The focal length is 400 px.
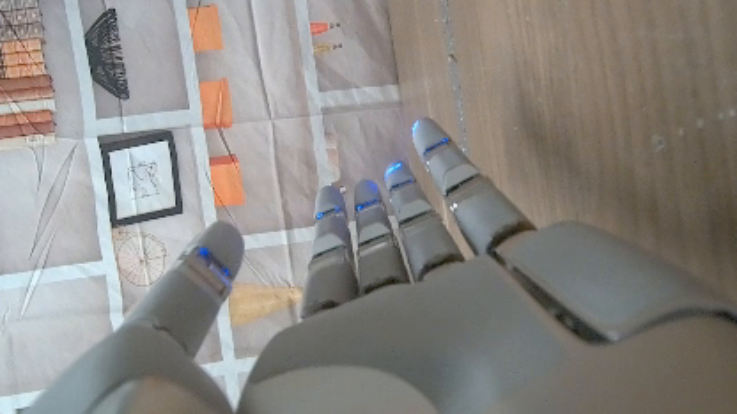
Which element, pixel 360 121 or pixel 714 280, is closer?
pixel 714 280

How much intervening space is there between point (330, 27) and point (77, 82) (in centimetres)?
34.3

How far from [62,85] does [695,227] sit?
66.2cm

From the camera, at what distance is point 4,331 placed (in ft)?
1.738

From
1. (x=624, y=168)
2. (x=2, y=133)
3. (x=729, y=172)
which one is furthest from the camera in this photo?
(x=2, y=133)

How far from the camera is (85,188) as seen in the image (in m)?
0.527

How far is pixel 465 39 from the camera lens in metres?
0.266

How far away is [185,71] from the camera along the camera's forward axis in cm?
52.9

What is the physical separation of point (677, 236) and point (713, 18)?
0.056 m

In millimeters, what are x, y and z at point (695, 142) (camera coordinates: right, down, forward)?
(88, -16, 106)

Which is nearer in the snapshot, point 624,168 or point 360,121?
point 624,168

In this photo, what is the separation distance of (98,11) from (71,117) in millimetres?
134

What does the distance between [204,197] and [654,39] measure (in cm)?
52.4

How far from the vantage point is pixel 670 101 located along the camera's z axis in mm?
112

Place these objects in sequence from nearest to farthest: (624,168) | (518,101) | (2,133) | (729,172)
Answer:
(729,172) < (624,168) < (518,101) < (2,133)

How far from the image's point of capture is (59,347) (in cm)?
53.5

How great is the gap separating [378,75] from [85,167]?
40.9 cm

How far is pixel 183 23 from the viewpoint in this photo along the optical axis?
526 mm

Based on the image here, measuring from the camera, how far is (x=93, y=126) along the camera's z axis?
0.525m

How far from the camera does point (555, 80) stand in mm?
168

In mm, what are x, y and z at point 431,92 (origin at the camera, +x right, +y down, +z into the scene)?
(61, -102, 381)

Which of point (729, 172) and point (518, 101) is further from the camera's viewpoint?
point (518, 101)

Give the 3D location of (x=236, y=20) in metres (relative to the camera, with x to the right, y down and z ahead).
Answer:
(-0.179, -0.233, 0.530)
